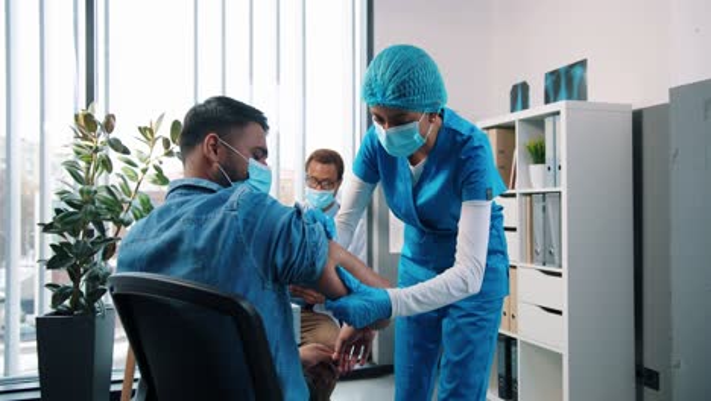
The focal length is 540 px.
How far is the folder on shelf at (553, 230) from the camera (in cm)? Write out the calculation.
Edge pixels: (552, 192), (553, 267)
True size ≈ 30.8 cm
Size in pixels = √((553 − 552)² + (267 − 192)²) = 75 px
Distance = focal length × true size / size in pixels = 540 × 30.8 / 75 = 221.8 cm
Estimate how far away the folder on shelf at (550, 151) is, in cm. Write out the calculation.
Edge pixels: (551, 115), (552, 186)
True size ≈ 29.7 cm
Size in pixels = √((552 − 551)² + (186 − 115)²) = 71 px
Distance = focal length × true size / size in pixels = 540 × 29.7 / 71 = 225.9 cm
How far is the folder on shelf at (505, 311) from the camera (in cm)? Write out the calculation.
Edge pixels: (508, 296), (504, 330)
True size ≈ 16.0 cm
Size in pixels = √((508 − 504)² + (330 − 296)²) = 34 px
Distance = focal length × true size / size in pixels = 540 × 16.0 / 34 = 254.1 cm
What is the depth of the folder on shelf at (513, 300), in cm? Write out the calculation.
Edge pixels: (512, 267), (513, 333)
True size ≈ 30.6 cm
Size in pixels = √((513 − 512)² + (333 − 267)²) = 66 px
Distance = focal length × true size / size in pixels = 540 × 30.6 / 66 = 250.4 cm
